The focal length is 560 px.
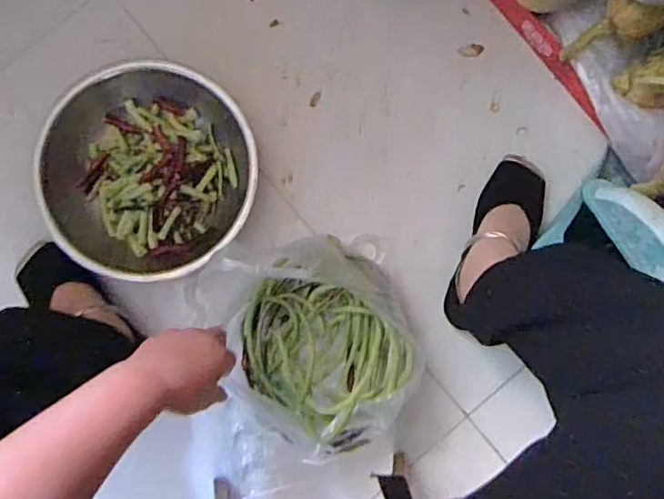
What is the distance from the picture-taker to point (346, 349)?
760 millimetres

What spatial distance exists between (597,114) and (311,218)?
41.6cm

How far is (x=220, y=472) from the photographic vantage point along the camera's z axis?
80.5 cm

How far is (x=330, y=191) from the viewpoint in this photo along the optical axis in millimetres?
808

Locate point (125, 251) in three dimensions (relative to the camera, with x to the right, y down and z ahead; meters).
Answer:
(-0.283, 0.003, 0.771)

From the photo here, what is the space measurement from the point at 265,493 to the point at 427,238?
436 millimetres

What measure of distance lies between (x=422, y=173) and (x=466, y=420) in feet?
1.199

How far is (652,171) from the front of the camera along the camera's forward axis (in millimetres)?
758

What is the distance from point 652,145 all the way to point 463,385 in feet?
1.372

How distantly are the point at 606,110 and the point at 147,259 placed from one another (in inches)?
25.76

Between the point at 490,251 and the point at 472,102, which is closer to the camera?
the point at 490,251

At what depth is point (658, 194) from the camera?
0.758m

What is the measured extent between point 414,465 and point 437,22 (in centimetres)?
64.4

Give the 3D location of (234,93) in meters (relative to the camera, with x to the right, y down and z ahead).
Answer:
(-0.139, -0.221, 0.796)

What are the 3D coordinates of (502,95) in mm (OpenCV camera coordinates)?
(246, -223, 812)

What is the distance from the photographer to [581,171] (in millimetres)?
796

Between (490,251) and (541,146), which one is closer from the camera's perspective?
(490,251)

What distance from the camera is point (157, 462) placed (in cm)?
84.3

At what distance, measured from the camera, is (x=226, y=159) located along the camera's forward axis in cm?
78.2

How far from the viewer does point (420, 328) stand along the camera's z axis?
0.810 metres
